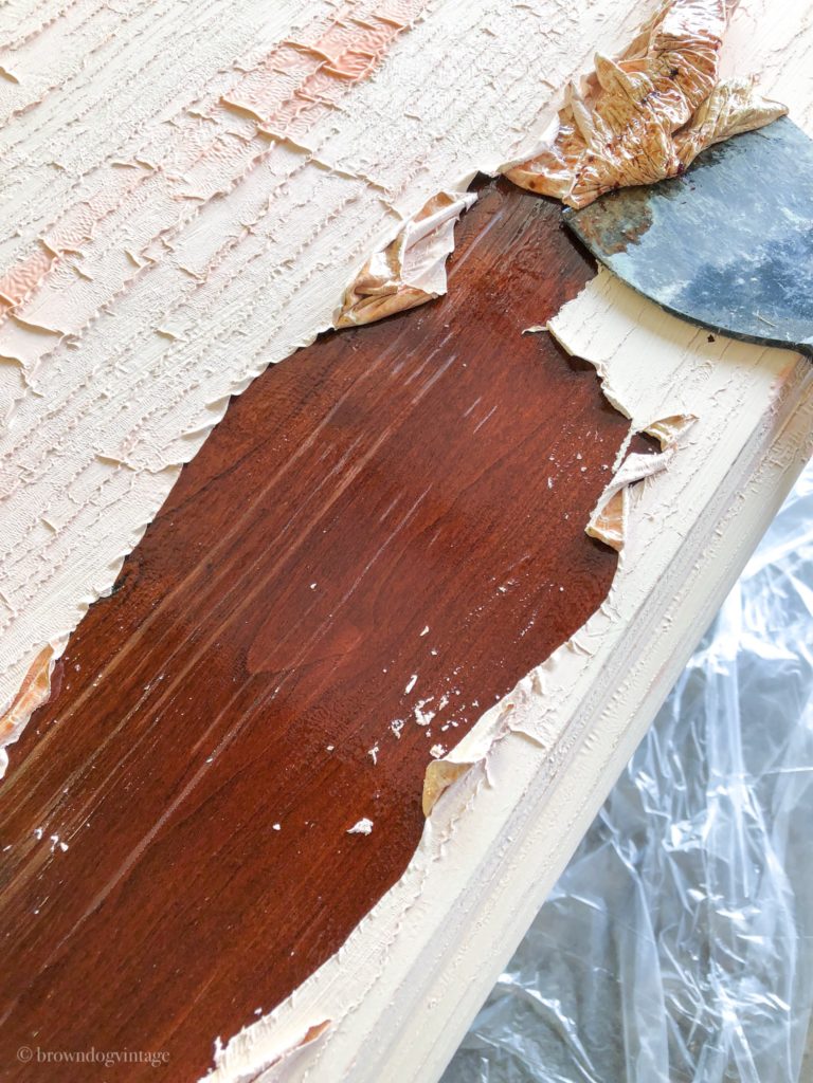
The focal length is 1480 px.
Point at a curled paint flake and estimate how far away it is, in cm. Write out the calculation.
Location: (407, 264)
Endpoints: (350, 326), (471, 193)
Apparent size = sqrt((471 - 350)^2 + (326 - 193)^2) = 180 px
Real size: about 4.8 cm
Distance = focal length * real size / apparent size = 1480 * 4.8 / 180 = 39.5 cm
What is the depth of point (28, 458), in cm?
36.8
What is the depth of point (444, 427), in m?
0.375
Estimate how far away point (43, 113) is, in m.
0.417
